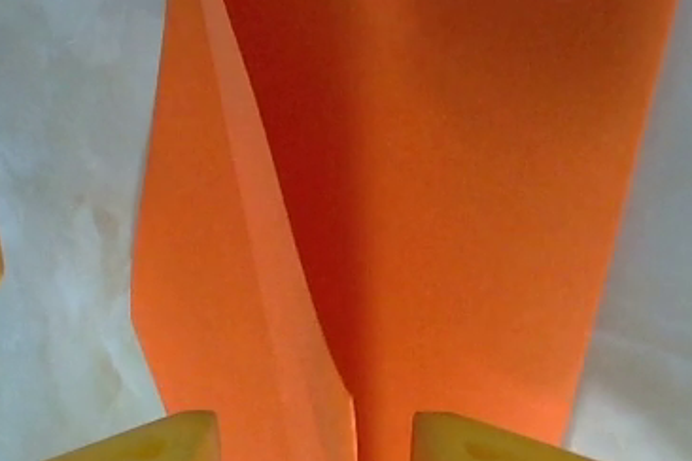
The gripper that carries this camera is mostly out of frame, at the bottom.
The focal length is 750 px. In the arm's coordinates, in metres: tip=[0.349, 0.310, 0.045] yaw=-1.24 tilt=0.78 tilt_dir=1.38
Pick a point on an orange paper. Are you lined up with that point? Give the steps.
Orange paper: pixel (411, 57)
Where the gripper would land, going straight down: (448, 377)
Gap right in the picture ~ -0.007 m
Gap up in the picture ~ 0.050 m
Picture right, in the arm's axes = (cos(yaw), sin(yaw)) = (cos(-1.24), sin(-1.24)) = (0.325, -0.946)
Picture up, in the arm's axes = (-sin(yaw), cos(yaw)) = (0.946, 0.325)
Move = gap right * picture right + gap up * picture up = -0.007 * (0.325, -0.946) + 0.050 * (0.946, 0.325) = (0.045, 0.023) m
Goal = tip + move = (0.349, 0.310) + (0.045, 0.023) = (0.394, 0.333) m
Length of the move = sqrt(0.045**2 + 0.023**2) = 0.051 m
Lined up (within 0.02 m)? 0.051 >= 0.02, so no
